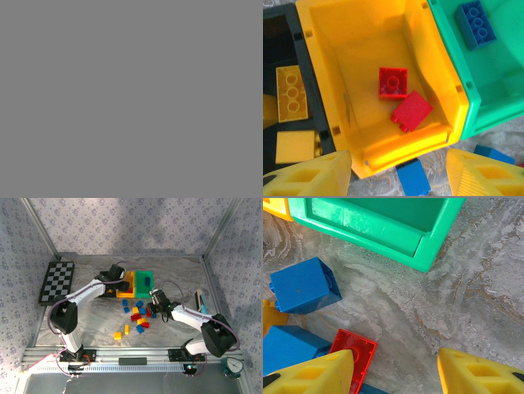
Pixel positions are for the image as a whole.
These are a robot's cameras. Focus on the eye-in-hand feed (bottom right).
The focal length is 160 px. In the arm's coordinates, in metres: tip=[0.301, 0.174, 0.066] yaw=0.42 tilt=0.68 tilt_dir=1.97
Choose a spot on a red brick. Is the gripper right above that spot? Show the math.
Red brick: pixel (359, 347)
Going straight down, the gripper lands at: (394, 348)
Error right in the picture ≈ -0.028 m
Error up in the picture ≈ 0.003 m
Picture right, in the arm's axes = (cos(yaw), sin(yaw)) = (cos(0.42), sin(0.42)) = (0.913, 0.408)
Picture up, in the arm's axes = (-sin(yaw), cos(yaw)) = (-0.408, 0.913)
Move = error right × picture right + error up × picture up = -0.028 × (0.913, 0.408) + 0.003 × (-0.408, 0.913) = (-0.027, -0.009) m
New position = tip + move = (0.301, 0.174) + (-0.027, -0.009) = (0.274, 0.165) m
Length of the move = √((-0.027)² + (-0.009)²) = 0.028 m
Lined up (within 0.02 m)? 0.028 ≥ 0.02, so no
